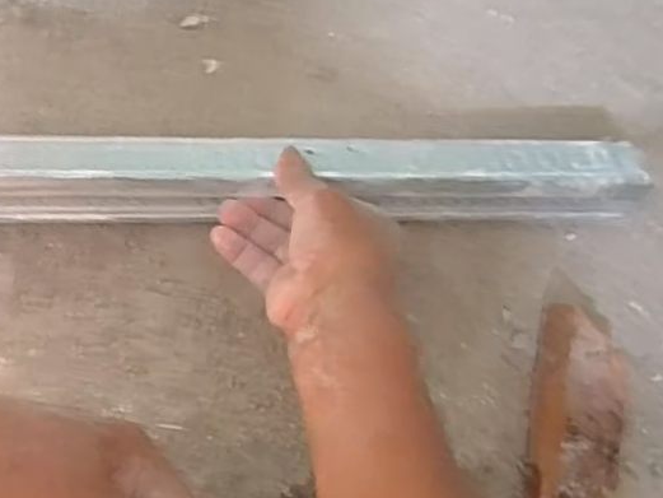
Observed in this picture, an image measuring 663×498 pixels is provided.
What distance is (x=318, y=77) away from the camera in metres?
0.56

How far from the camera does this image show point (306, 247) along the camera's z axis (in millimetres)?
432

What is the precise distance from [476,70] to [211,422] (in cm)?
31.5

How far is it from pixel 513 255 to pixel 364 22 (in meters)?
0.20

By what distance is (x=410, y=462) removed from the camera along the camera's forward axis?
14.08 inches

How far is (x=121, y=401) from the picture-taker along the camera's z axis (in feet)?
1.66

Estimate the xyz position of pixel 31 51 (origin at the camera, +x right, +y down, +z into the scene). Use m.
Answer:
(-0.199, -0.131, 0.504)

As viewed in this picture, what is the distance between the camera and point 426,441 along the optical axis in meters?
0.37

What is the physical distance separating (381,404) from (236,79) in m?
0.27

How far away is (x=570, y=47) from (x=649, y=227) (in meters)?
0.14

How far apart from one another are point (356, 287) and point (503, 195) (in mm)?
195

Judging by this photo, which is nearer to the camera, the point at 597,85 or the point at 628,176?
the point at 628,176

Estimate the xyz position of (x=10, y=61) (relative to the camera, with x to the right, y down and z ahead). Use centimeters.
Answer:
(-21.2, -12.3, 49.9)

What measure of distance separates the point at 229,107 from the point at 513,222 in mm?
222

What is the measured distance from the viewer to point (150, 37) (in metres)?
0.53

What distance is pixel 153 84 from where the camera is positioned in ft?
1.73

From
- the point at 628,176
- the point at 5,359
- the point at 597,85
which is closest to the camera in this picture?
the point at 5,359

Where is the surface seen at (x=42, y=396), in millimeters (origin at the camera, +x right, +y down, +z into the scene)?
(-189, 96, 488)

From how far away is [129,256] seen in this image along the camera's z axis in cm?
51.6

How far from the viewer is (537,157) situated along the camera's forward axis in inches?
22.30

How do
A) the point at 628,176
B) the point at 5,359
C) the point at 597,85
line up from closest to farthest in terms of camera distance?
the point at 5,359 < the point at 628,176 < the point at 597,85

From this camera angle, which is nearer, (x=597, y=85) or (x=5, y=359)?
(x=5, y=359)
